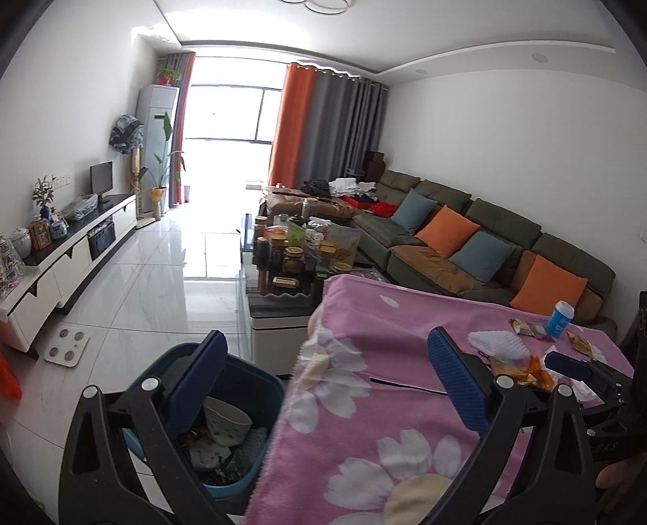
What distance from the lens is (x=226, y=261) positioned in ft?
6.577

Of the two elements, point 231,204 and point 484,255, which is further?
point 231,204

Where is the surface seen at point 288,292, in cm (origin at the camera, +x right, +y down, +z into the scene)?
(-15.3, 12.7, 97.6)

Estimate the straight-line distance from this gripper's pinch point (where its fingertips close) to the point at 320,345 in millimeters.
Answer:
159

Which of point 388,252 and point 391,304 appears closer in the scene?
point 391,304

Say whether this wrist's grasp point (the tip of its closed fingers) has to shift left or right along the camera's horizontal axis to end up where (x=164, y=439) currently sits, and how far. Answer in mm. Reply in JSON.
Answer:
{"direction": "left", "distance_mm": 41}

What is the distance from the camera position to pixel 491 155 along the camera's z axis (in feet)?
5.951

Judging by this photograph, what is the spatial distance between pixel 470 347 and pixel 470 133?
8.409 ft

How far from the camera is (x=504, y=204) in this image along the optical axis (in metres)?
1.718

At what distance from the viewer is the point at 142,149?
216.1 centimetres

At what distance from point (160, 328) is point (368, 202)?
8.171 feet

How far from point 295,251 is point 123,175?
104.42 inches

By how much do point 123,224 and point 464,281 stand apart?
293.0 centimetres

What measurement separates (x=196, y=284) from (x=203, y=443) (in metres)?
1.520

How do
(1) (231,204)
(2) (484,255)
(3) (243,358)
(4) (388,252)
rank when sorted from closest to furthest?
(3) (243,358) < (2) (484,255) < (4) (388,252) < (1) (231,204)

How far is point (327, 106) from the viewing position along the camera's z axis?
3.238 metres

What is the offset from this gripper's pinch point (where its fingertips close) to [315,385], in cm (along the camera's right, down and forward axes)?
(-1.1, 9.4, 10.3)

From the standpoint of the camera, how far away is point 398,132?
3207 millimetres

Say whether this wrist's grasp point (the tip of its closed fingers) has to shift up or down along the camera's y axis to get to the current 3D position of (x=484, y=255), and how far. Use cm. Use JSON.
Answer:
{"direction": "up", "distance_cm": 7.0}

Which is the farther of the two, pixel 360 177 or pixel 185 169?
pixel 360 177

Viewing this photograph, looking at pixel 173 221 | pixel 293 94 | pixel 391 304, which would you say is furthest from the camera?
pixel 293 94

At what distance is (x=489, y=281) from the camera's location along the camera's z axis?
144.2 cm

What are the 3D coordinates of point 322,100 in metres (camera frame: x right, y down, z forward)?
(-0.056, -2.368, 3.133)

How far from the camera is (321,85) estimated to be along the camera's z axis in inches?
119.21

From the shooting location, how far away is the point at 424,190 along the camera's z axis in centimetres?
238.7

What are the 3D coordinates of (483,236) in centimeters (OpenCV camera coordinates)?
(116.1, -18.4, 157.2)

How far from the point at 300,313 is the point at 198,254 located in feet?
5.238
